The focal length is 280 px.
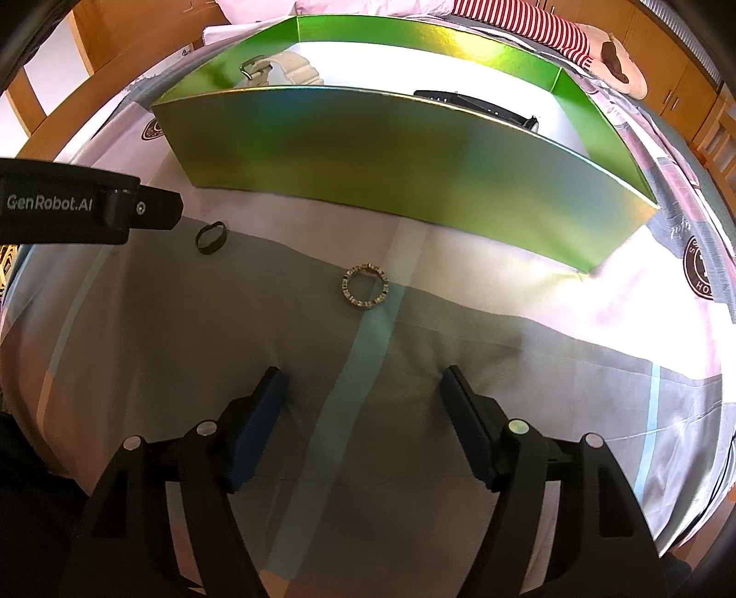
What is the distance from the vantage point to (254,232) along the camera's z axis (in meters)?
0.146

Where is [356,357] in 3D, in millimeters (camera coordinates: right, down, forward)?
(-3, 25, 122)

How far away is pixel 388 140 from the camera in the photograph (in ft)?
0.350

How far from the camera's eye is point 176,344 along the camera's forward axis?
12.0 centimetres

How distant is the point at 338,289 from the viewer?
13.4 cm

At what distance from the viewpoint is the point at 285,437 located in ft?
0.352

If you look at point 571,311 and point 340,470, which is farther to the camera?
point 571,311

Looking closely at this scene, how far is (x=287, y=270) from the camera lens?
138 millimetres

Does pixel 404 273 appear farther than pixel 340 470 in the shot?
Yes

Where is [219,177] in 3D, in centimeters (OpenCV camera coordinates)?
(-9.0, -7.6, 14.9)

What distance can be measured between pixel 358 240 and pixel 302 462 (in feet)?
0.361

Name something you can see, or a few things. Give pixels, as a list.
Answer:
- stone-set ring [365,285]

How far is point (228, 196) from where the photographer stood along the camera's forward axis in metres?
0.157

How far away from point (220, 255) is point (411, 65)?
258mm

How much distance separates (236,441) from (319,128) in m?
0.123

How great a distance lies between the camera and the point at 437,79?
218 mm

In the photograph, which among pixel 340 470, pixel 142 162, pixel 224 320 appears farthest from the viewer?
pixel 142 162

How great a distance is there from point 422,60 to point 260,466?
0.341 m
